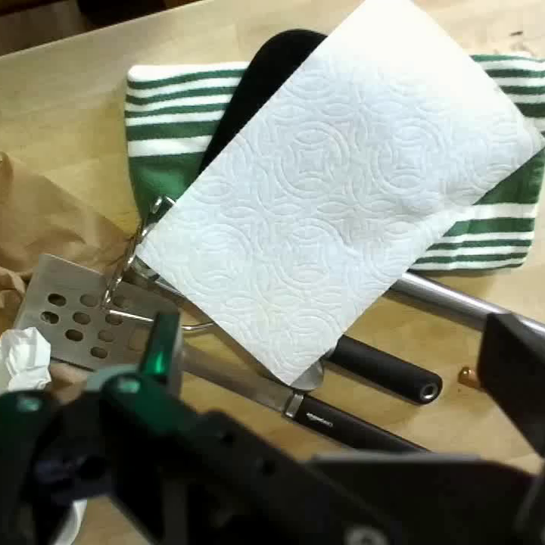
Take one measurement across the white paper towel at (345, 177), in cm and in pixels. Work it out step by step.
Real size ≈ 27.6 cm
Edges: (205, 311), (469, 59)
Apparent size = √((469 − 205)² + (311 − 59)²) = 365 px
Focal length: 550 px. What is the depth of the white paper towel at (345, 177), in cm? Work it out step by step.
Depth = focal length × real size / apparent size = 550 × 27.6 / 365 = 41.6 cm
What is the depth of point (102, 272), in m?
0.466
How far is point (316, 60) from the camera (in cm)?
40.8
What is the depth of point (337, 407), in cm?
51.8
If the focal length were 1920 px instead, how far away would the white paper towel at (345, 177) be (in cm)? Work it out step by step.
Depth = focal length × real size / apparent size = 1920 × 27.6 / 365 = 145.2 cm
